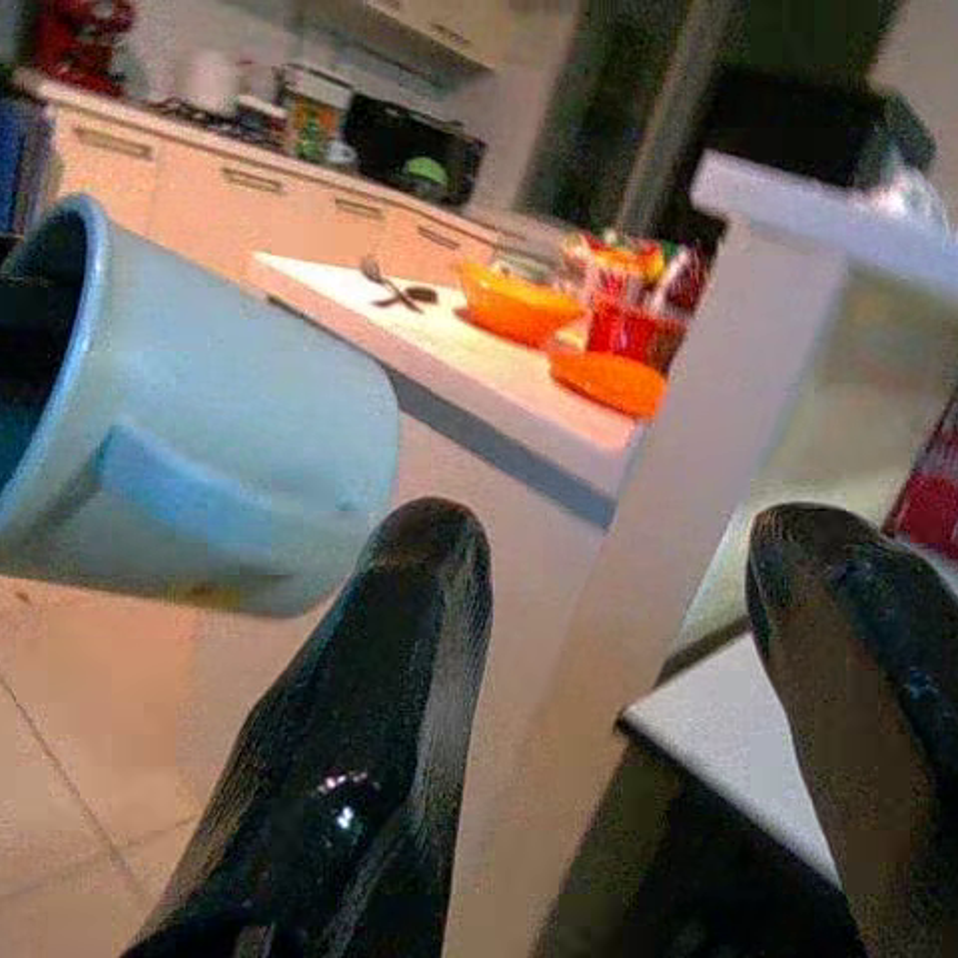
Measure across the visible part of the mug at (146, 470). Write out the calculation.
Physical size ≈ 8.1 cm
Edge pixels: (131, 594), (174, 253)
Size in pixels = √((174 - 131)² + (594 - 253)²) = 344 px
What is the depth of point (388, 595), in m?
0.076
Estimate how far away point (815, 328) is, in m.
0.533
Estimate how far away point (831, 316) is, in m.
0.540
